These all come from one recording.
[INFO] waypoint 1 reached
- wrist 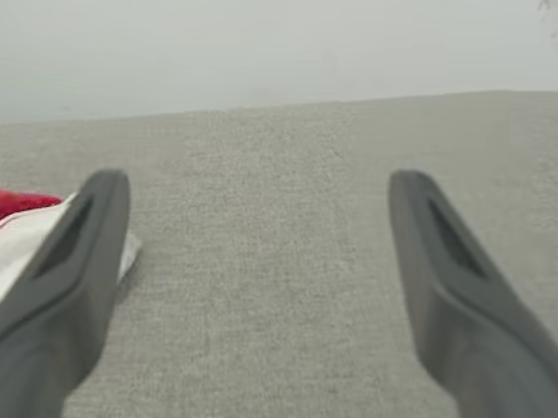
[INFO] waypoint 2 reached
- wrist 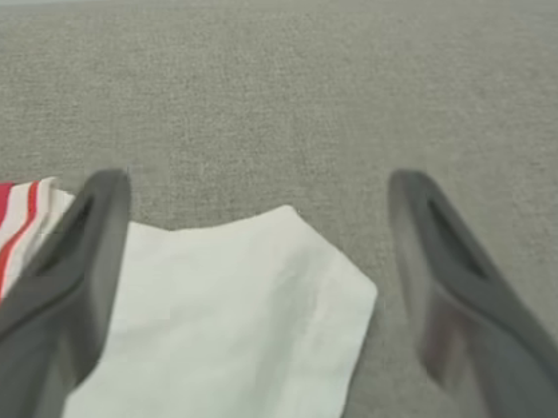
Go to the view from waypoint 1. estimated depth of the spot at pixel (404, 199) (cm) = 10
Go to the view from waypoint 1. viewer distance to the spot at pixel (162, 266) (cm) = 30
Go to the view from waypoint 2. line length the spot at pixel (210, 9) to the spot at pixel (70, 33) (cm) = 8
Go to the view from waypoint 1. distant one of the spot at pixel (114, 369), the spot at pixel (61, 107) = spot at pixel (61, 107)
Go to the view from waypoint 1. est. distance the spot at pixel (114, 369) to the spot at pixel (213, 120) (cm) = 22
